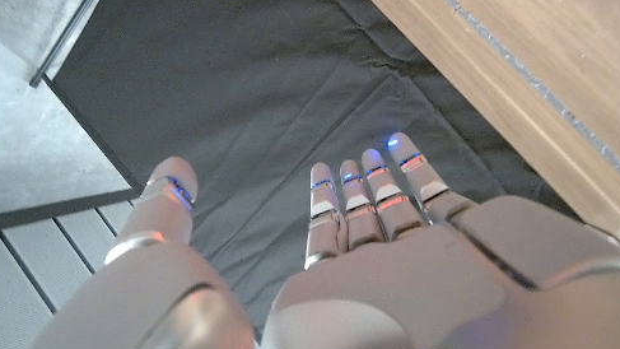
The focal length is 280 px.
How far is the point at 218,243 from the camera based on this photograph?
871 millimetres

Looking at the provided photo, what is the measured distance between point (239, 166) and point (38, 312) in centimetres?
111.2

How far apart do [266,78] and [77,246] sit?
4.431 ft

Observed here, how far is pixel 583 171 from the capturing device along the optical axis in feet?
1.229

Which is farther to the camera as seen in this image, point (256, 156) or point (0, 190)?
point (0, 190)

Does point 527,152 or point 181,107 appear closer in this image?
point 527,152

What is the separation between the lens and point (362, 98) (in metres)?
0.660

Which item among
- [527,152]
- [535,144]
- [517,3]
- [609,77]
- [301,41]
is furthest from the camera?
[301,41]

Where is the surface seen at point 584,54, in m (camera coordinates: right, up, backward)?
(0.227, 0.091, -0.221)

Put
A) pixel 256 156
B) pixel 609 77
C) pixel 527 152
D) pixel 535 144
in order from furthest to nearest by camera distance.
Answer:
pixel 256 156
pixel 527 152
pixel 535 144
pixel 609 77

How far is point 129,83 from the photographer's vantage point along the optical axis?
88.2 centimetres

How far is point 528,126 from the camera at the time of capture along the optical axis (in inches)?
16.45

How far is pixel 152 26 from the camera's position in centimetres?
82.6

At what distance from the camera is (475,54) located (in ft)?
1.265

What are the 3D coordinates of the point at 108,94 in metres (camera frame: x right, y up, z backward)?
(-0.622, 0.228, -0.914)

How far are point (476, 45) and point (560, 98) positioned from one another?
0.390ft

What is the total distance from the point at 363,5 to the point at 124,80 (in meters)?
0.734

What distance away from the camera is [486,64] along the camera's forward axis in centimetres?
38.2

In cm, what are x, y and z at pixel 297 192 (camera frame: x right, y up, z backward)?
(-3.2, -4.5, -75.7)

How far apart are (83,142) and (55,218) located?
17.03 inches

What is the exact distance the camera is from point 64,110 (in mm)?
1143

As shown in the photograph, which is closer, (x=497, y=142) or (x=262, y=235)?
(x=497, y=142)

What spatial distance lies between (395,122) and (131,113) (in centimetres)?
78.5
